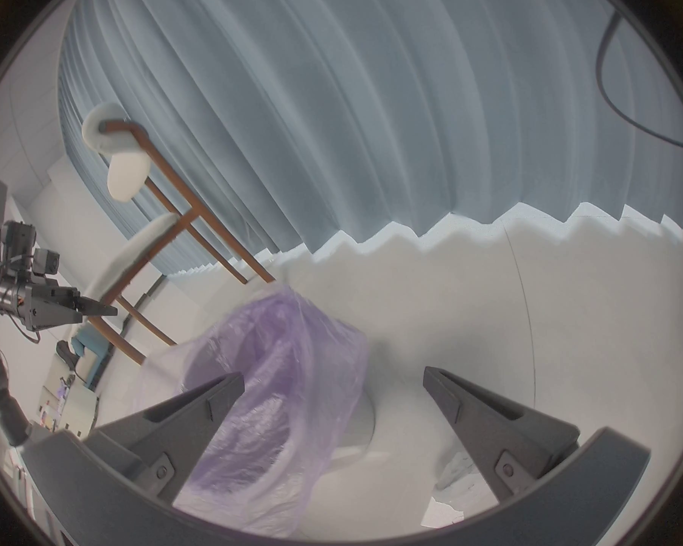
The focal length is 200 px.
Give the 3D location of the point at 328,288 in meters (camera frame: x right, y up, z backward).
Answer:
(-0.039, -0.047, -0.588)

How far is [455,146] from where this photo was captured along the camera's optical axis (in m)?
0.368

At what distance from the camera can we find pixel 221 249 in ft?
3.352

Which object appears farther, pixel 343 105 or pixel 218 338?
pixel 343 105

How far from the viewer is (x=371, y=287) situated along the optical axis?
0.516 m

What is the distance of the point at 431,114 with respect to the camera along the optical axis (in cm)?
35.8

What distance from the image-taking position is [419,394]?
287mm

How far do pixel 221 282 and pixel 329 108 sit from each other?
103.6 cm

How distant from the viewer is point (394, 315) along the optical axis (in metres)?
0.423

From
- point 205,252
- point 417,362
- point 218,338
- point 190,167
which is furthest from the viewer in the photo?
point 205,252

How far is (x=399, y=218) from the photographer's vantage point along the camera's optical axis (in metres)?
0.589

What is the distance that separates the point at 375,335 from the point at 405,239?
0.328 metres

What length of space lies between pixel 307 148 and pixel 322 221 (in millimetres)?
291

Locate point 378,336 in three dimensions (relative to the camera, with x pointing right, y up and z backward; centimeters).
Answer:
(8.0, -13.6, -40.4)

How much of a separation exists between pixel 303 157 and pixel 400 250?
1.382 feet

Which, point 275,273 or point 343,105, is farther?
point 275,273

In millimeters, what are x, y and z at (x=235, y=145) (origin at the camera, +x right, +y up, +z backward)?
(-353, 431, -538)

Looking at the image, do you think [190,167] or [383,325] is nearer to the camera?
[383,325]

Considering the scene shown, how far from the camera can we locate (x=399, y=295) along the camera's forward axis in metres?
0.458

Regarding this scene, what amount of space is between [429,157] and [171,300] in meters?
2.046

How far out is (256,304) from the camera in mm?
231

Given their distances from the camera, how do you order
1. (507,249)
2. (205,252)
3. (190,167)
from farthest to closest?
(205,252) → (190,167) → (507,249)

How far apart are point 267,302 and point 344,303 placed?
0.309 metres
